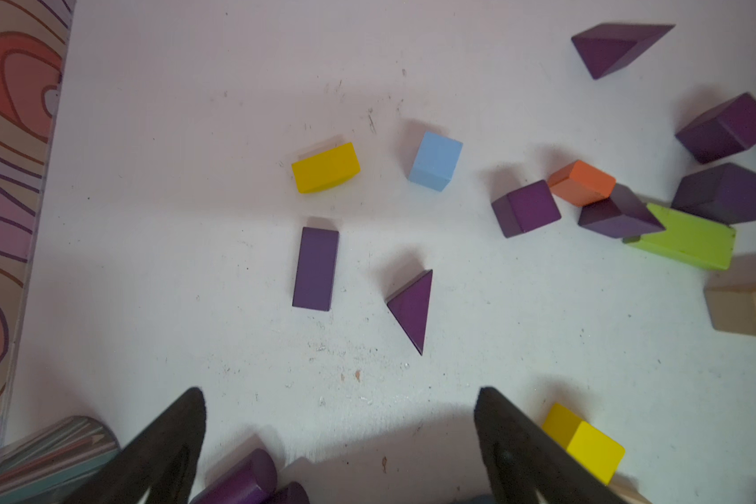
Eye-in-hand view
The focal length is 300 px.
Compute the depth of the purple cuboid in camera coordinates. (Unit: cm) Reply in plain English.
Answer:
Depth: 23.6 centimetres.
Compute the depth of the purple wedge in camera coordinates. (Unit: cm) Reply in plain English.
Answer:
Depth: 21.3 centimetres.
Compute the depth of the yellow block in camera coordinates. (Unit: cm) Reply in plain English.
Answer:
Depth: 24.5 centimetres.
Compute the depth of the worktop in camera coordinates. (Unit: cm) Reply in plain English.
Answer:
Depth: 27.8 centimetres.
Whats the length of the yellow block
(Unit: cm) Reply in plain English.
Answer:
It's about 5.3 centimetres long.
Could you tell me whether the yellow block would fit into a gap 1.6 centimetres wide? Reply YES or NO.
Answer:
NO
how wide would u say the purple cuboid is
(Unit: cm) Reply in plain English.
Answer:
It's about 3.0 centimetres across.
